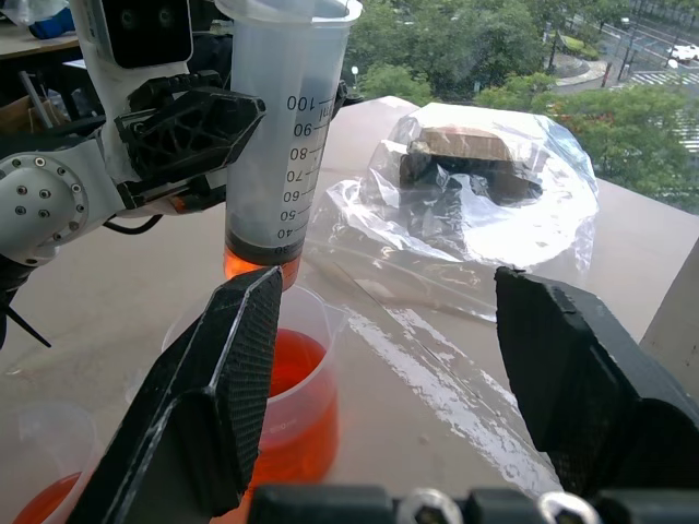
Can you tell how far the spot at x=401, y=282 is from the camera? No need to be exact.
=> 39 centimeters
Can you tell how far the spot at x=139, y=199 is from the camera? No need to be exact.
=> 19 centimeters
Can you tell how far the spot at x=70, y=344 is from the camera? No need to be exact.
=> 36 centimeters
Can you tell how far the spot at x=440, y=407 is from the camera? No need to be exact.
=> 30 centimeters
